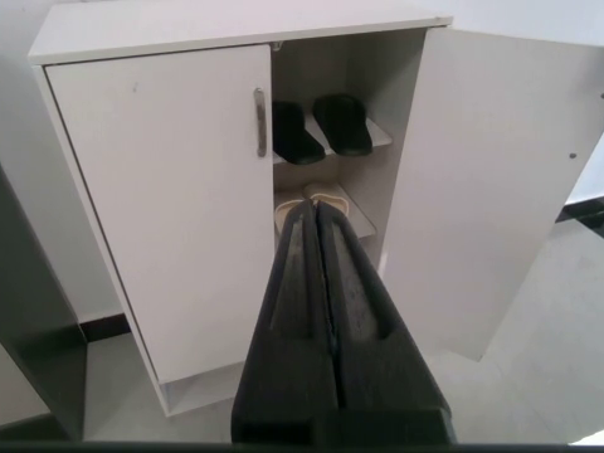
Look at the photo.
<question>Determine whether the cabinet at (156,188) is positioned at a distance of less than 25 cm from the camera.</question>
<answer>Nope.</answer>
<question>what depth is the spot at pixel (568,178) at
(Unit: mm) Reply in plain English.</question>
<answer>From where the picture was taken, the spot at pixel (568,178) is about 595 mm away.</answer>
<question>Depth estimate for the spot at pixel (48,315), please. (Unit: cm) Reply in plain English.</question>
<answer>The camera sees the spot at pixel (48,315) at a depth of 80.7 cm.</answer>
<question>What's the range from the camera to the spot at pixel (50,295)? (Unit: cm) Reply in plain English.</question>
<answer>The spot at pixel (50,295) sits 84.2 cm from the camera.</answer>
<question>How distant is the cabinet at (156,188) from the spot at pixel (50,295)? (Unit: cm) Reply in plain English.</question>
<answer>As the crow flies, the spot at pixel (50,295) to the cabinet at (156,188) is 48.8 cm.</answer>
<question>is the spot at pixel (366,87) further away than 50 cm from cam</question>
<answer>Yep.</answer>
